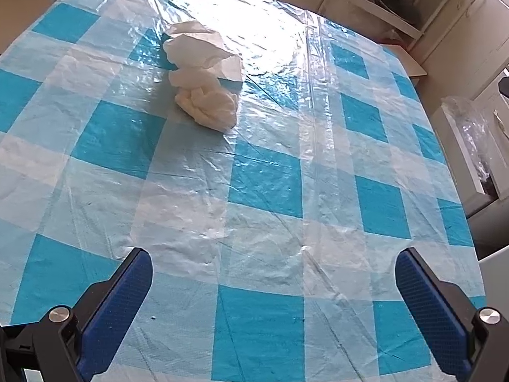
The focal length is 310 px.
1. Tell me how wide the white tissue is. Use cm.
about 6 centimetres
